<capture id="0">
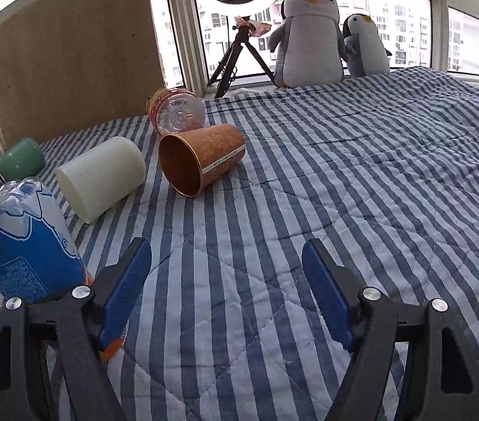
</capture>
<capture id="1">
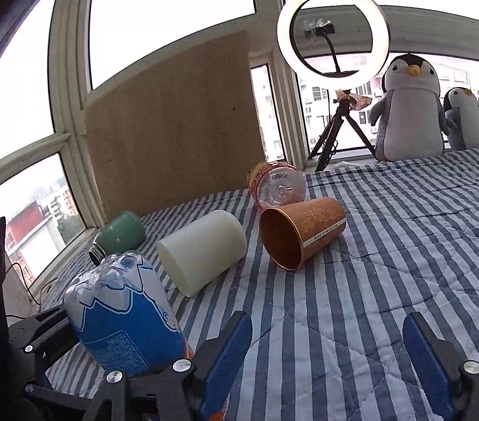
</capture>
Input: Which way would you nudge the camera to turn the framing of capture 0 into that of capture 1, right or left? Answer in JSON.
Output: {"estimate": "left"}
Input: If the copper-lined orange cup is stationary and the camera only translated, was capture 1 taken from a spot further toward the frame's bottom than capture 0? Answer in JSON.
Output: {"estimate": "no"}
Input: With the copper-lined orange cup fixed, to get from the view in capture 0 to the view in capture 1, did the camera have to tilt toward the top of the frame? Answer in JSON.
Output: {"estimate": "yes"}
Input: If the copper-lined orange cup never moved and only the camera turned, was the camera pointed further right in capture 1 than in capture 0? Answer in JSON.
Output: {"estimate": "no"}
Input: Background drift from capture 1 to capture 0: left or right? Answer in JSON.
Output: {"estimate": "left"}
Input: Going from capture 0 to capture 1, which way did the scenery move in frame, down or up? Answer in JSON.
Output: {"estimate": "down"}
